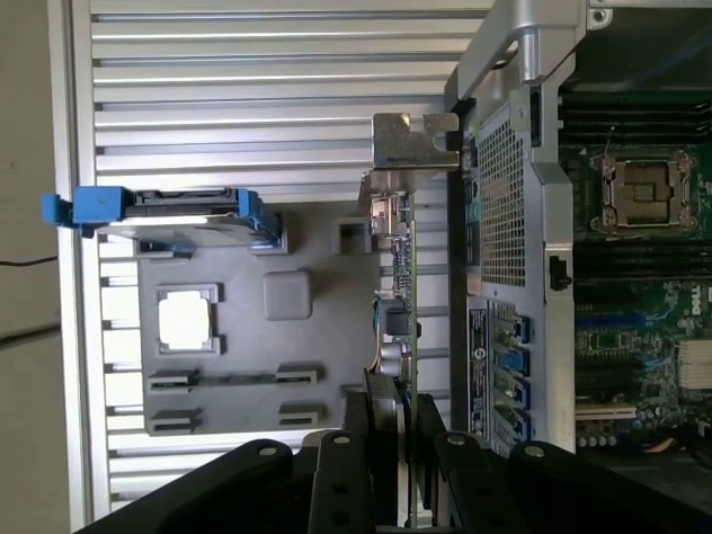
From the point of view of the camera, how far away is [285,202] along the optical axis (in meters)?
0.408

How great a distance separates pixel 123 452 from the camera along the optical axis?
0.405 metres

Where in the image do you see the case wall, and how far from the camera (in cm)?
(504,221), 30.6 cm

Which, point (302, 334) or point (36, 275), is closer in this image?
point (302, 334)

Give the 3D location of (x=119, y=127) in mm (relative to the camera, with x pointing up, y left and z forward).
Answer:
(127, 215, 404)

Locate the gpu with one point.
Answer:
(397, 288)

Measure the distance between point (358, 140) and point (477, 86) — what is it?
0.391 feet

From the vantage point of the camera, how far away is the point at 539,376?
10.11 inches

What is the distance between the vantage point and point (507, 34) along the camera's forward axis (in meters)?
0.257

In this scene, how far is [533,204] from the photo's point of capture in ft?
0.844

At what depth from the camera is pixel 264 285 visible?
0.267 m

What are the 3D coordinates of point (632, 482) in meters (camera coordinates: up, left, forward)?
(-0.047, -0.060, 0.095)

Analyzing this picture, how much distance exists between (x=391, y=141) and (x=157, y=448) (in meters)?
0.391

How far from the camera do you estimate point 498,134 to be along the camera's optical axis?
0.313 meters

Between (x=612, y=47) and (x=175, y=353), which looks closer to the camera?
(x=612, y=47)

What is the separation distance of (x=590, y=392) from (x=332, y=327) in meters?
0.241

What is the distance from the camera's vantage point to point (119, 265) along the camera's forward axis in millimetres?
401

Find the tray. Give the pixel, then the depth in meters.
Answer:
(291, 374), 0.381 meters

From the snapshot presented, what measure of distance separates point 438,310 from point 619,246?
0.171 m
